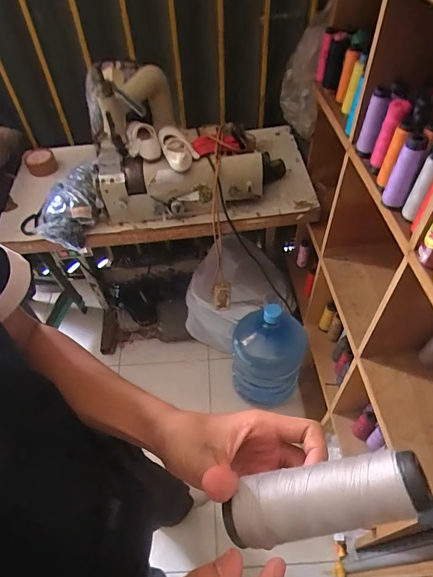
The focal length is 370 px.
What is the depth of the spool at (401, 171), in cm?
60.9
